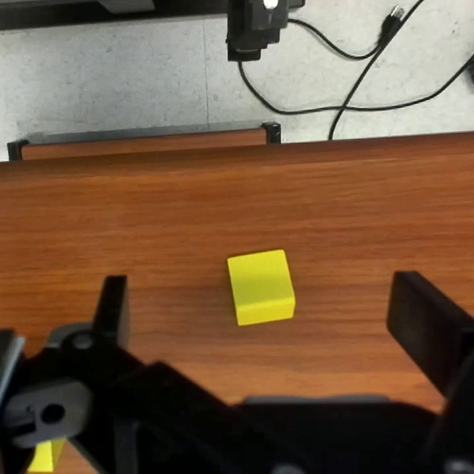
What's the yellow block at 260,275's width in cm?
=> 3.0 centimetres
